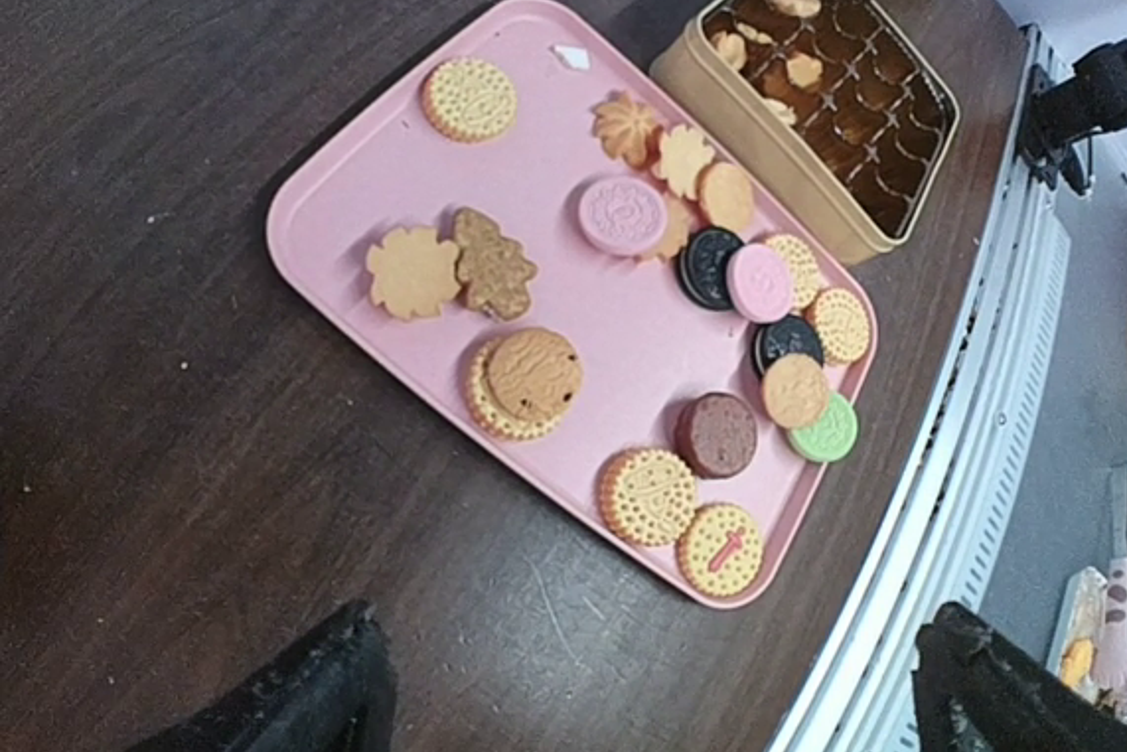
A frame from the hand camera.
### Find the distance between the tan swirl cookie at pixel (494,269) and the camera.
Approx. 29.9 cm

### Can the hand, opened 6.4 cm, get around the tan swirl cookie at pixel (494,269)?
Yep

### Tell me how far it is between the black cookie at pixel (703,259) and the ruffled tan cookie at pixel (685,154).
Approx. 6.0 cm

